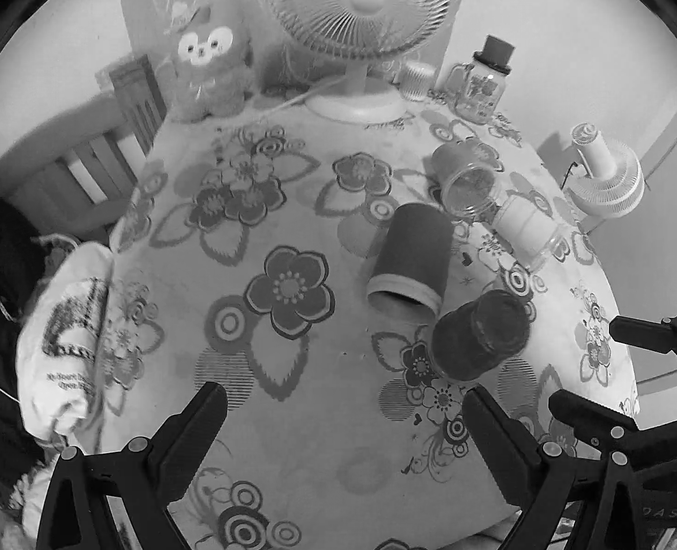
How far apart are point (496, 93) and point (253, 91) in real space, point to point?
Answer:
17.6 inches
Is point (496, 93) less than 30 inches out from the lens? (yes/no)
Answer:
yes
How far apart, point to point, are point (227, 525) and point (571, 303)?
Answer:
18.5 inches
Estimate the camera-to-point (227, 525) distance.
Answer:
6.4 inches
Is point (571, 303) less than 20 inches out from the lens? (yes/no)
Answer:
yes
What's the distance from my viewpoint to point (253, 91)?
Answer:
17.6 inches
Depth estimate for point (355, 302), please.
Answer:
10.5 inches
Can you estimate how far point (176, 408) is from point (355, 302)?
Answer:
7.8 inches
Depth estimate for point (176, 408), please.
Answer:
8.2 inches
